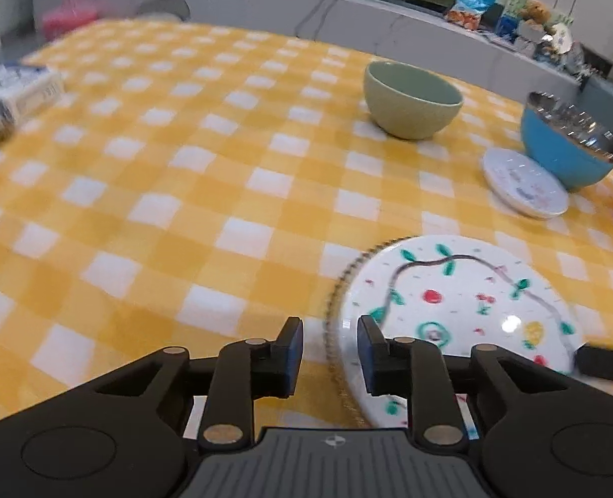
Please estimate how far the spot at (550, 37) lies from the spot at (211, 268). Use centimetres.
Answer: About 199.6 cm
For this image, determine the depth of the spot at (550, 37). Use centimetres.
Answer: About 135.0 cm
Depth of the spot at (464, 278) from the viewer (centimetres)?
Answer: About 20.5 cm
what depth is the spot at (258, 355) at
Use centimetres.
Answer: About 10.1 cm
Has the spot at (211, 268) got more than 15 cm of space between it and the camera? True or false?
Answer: True
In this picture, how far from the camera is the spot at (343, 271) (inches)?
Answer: About 8.7 in
